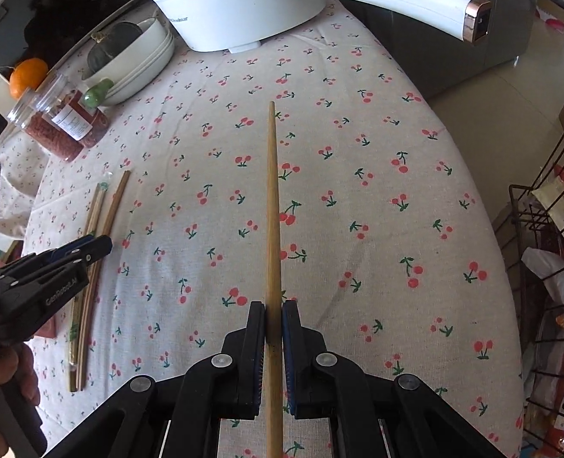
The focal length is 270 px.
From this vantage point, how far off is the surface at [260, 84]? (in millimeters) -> 242 mm.
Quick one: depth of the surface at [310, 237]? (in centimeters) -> 16.5 cm.
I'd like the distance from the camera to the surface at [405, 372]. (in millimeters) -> 116 mm.
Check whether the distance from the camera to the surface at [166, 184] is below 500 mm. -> Yes.
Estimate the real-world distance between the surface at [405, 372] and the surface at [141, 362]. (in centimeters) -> 18.0 cm.
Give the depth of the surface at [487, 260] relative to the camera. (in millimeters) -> 124 mm.
